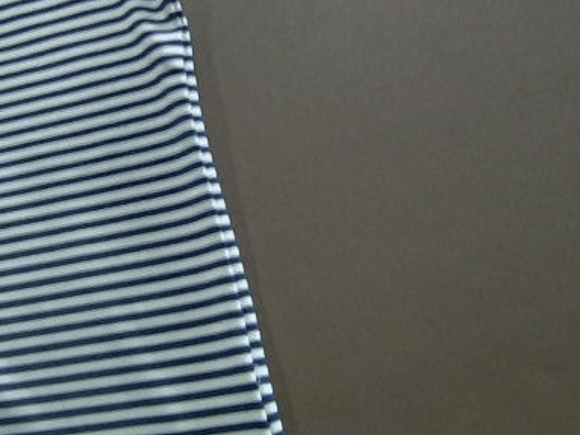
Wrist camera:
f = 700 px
**Of pixel (88, 47) and pixel (405, 384), which is a longer way from the camera?**
Pixel (88, 47), I'd say.

**Compute the norm of the vector from pixel (361, 429) to pixel (88, 47). Measure in centimeters.**
Roughly 18.1 centimeters in a straight line.

**Using depth, how far is pixel (453, 209) from pixel (385, 52) (centimeters)?**
Just about 6.4 centimeters.

**Estimate depth: pixel (385, 52). Measure in centimeters.**
The camera is 26.4 centimeters from pixel (385, 52).

**Range to pixel (512, 132) (centimeters)?**
About 25.2 centimeters from the camera.

